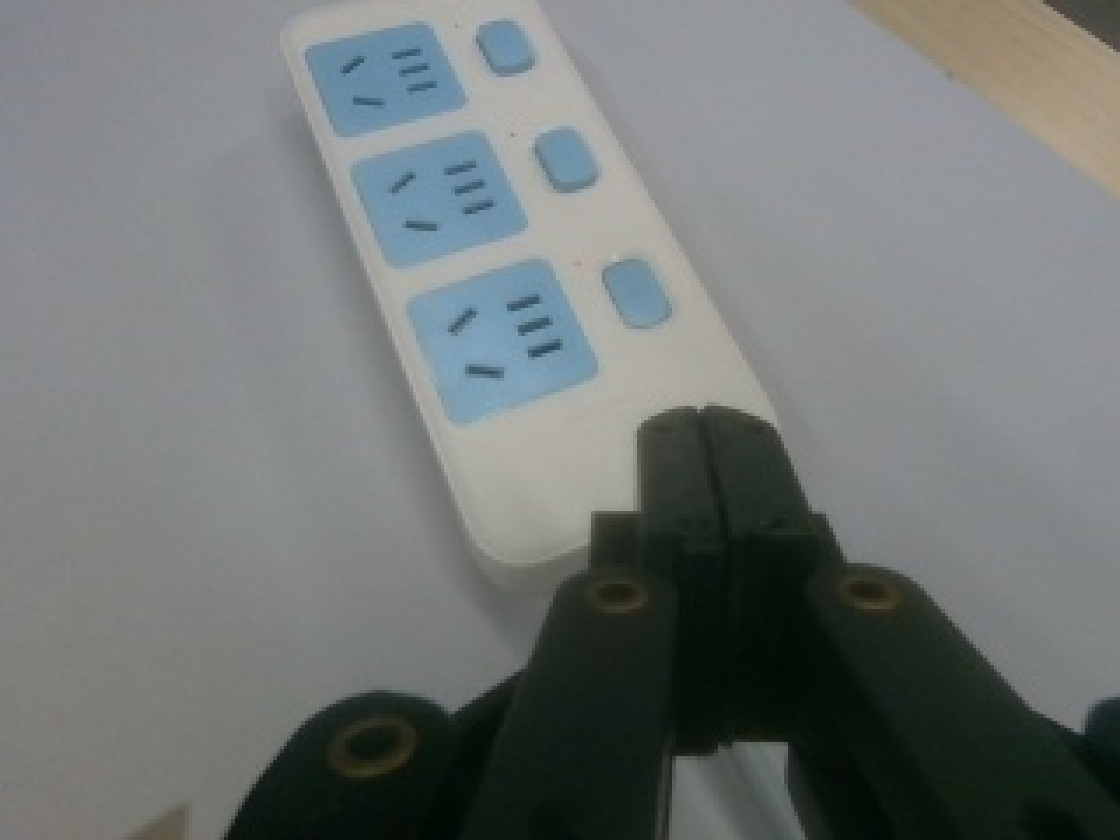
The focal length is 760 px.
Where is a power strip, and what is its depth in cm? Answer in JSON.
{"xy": [488, 299], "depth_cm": 17.3}
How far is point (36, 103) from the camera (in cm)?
22.0
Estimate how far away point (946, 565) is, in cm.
18.9
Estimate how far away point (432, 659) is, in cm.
16.8
